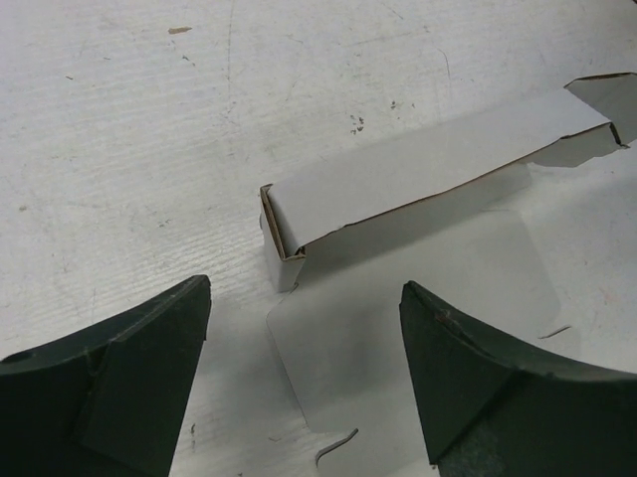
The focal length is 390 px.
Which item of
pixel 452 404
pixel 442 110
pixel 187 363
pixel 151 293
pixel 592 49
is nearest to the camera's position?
pixel 452 404

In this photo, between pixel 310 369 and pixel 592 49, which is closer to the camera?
pixel 310 369

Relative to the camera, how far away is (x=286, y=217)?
131mm

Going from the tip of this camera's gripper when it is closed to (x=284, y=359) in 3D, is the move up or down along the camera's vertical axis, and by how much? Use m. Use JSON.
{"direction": "down", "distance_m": 0.041}

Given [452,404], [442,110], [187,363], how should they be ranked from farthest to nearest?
[442,110], [187,363], [452,404]

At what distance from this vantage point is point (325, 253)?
0.21 meters

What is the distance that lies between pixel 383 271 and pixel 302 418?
85mm

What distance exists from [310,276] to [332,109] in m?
0.10

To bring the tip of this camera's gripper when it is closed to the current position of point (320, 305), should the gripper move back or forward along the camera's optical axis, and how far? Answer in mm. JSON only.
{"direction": "forward", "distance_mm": 53}

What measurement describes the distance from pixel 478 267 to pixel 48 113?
9.55 inches

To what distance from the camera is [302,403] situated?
7.61 inches

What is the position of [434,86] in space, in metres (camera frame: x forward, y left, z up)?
(0.235, -0.071, 0.094)

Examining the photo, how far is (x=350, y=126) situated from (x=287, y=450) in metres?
0.17

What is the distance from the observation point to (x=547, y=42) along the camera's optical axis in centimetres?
25.4

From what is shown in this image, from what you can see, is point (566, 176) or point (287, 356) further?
point (566, 176)

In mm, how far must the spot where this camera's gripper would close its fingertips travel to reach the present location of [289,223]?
31

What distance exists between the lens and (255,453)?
186 mm

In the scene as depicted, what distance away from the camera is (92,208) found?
193 millimetres

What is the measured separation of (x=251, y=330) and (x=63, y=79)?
16.3 centimetres

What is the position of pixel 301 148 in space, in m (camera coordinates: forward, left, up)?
(0.215, 0.008, 0.052)

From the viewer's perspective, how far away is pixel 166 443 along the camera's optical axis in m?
0.11

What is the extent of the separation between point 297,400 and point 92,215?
0.14m

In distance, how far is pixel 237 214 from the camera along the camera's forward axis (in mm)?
204

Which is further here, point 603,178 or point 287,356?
point 603,178

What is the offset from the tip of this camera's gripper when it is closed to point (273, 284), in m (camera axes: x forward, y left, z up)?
(0.051, 0.017, -0.004)

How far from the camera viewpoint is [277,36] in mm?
224

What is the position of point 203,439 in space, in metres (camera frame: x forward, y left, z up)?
(0.184, 0.053, -0.093)
